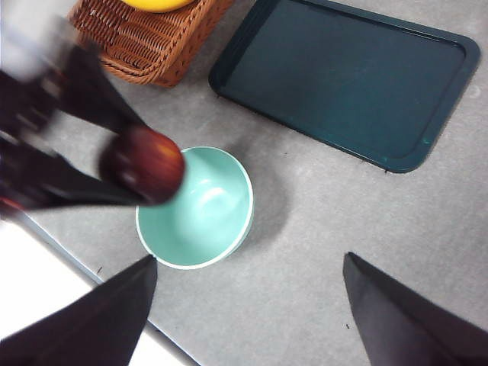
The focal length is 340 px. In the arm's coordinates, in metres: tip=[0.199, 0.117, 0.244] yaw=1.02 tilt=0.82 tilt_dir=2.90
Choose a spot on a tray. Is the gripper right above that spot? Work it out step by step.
Tray: at (347, 80)
Where the gripper would land: (324, 304)
Offset right in the picture: about 0.044 m
Offset up in the picture: about 0.231 m
Picture right, in the arm's axes = (cos(yaw), sin(yaw)) = (cos(1.02), sin(1.02)) = (0.523, 0.852)
Picture up, in the arm's axes = (-sin(yaw), cos(yaw)) = (-0.852, 0.523)
Move = offset right * picture right + offset up * picture up = 0.044 * (0.523, 0.852) + 0.231 * (-0.852, 0.523) = (-0.174, 0.158) m
New position = tip + move = (0.199, 0.117) + (-0.174, 0.158) = (0.025, 0.275) m
Distance to move = sqrt((-0.174)^2 + 0.158^2) = 0.235 m
Lined up (within 0.02 m)? 0.235 >= 0.02, so no
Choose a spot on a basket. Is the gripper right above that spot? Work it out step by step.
Basket: at (146, 42)
Where the gripper would land: (324, 304)
Offset right in the picture: about -0.212 m
Offset up in the picture: about 0.342 m
Picture right, in the arm's axes = (cos(yaw), sin(yaw)) = (cos(1.02), sin(1.02)) = (0.523, 0.852)
Picture up, in the arm's axes = (-sin(yaw), cos(yaw)) = (-0.852, 0.523)
Move = offset right * picture right + offset up * picture up = -0.212 * (0.523, 0.852) + 0.342 * (-0.852, 0.523) = (-0.402, -0.002) m
New position = tip + move = (0.199, 0.117) + (-0.402, -0.002) = (-0.203, 0.115) m
Distance to move = sqrt((-0.402)^2 + (-0.002)^2) = 0.402 m
Lined up (within 0.02 m)? 0.402 >= 0.02, so no
